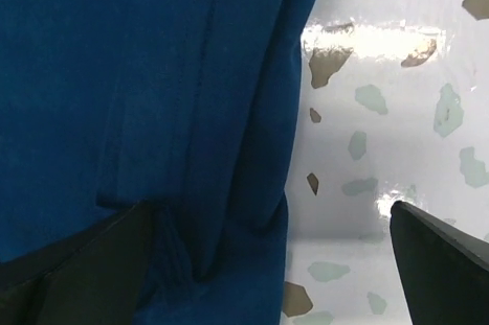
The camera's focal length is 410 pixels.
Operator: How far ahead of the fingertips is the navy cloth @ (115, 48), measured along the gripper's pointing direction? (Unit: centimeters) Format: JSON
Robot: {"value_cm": 3.8}
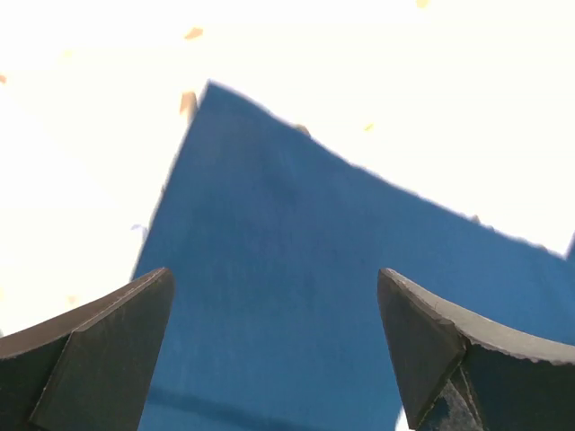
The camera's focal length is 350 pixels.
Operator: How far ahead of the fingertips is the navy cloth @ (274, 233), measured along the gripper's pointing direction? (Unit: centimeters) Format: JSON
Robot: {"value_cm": 8.4}
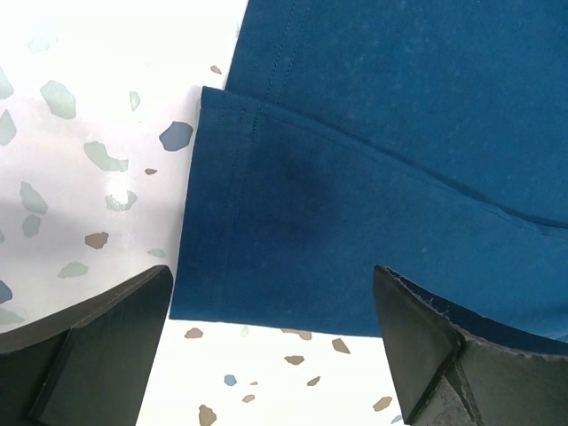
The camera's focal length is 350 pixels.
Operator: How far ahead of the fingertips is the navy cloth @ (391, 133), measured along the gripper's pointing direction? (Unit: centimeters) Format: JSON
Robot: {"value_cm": 7.2}
